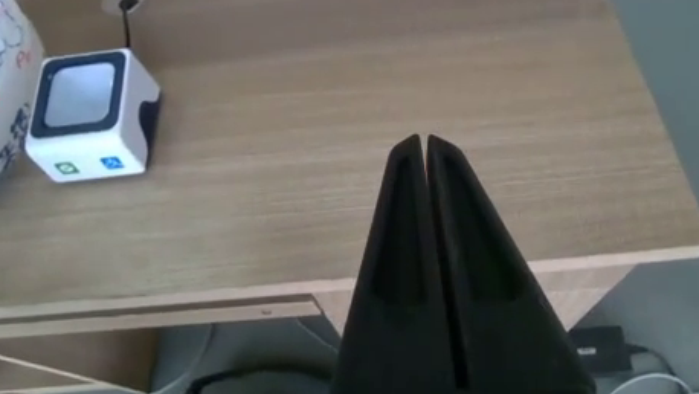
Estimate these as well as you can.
Checking: how far is the surface at (x=249, y=106) from my camera right now (millimetres)? Just the number.
508
Checking: how far is the surface at (x=98, y=364) from my camera right now (millimetres)? Just the number.
954
Checking: how far is the surface at (x=229, y=377) from my camera right now (millimetres)? Just the number.
1049
